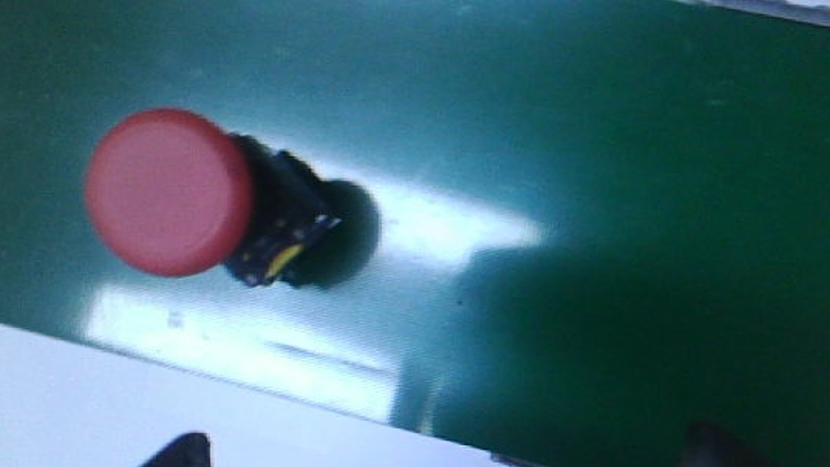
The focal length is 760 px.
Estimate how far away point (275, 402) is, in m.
0.316
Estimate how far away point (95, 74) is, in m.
0.247
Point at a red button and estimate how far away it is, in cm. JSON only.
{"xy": [169, 189], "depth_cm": 17.8}
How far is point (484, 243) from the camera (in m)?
0.235
